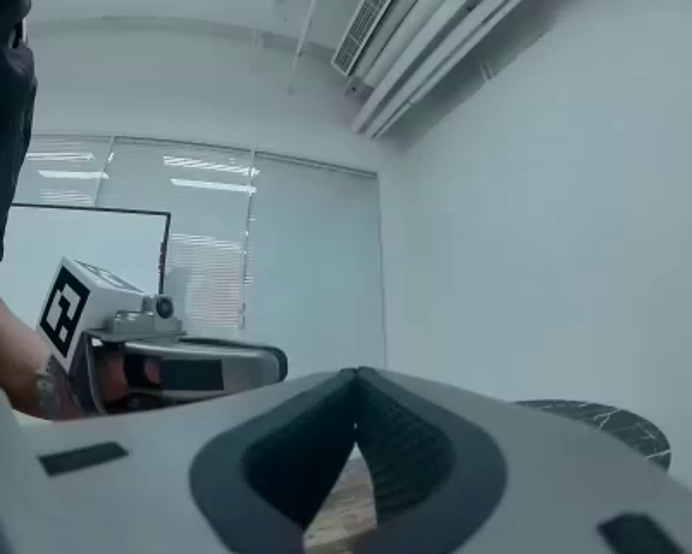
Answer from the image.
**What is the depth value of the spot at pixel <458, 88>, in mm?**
I'd estimate 1572 mm.

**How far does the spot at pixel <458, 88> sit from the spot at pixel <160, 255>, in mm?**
They're about 2342 mm apart.

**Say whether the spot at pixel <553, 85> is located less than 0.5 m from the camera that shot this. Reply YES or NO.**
NO

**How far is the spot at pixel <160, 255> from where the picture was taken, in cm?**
129 cm, roughly.

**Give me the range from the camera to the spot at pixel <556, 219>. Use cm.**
Close to 106 cm.

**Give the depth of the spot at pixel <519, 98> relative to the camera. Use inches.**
Roughly 45 in.

